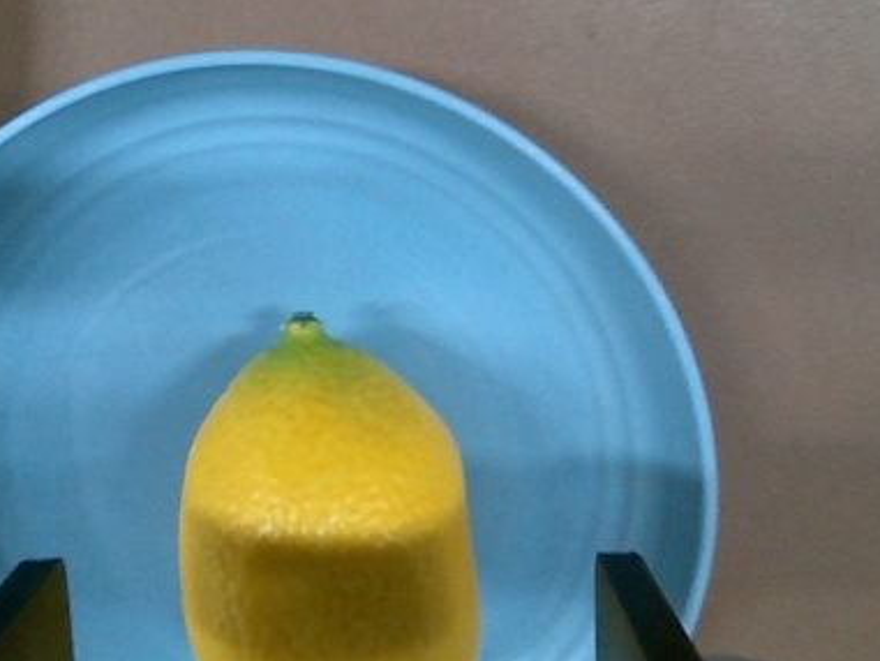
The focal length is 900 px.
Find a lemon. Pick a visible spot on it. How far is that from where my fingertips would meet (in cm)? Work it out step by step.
Where the fingertips would meet: pixel (334, 567), depth ~ 16.4 cm
Lemon: pixel (326, 553), depth ~ 15.8 cm
Ahead = object depth - fingertip depth = 15.8 - 16.4 = -0.6 cm
Right of the fingertips ~ -0.1 cm
Down from the fingertips ~ -0.5 cm
Total distance = sqrt(ahead**2 + right**2 + down**2) = sqrt((-0.6)**2 + (-0.1)**2 + (-0.5)**2) = 0.8 cm
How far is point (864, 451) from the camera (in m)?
0.213
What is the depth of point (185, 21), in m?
0.208
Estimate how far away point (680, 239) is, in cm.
20.9
